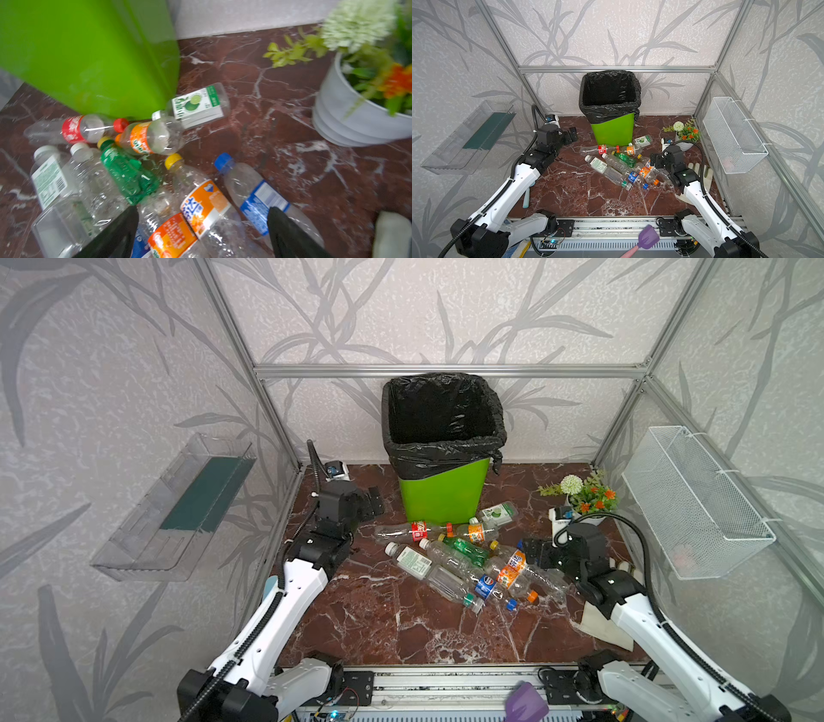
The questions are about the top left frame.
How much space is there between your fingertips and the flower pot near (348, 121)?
approx. 21.9 cm
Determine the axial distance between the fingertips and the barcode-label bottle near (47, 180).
approx. 15.5 cm
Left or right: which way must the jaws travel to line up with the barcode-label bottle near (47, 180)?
left
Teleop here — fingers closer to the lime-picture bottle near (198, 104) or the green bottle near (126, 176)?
the green bottle
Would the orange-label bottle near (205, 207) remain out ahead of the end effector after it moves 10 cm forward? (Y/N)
N
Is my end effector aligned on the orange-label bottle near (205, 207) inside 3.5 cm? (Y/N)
N
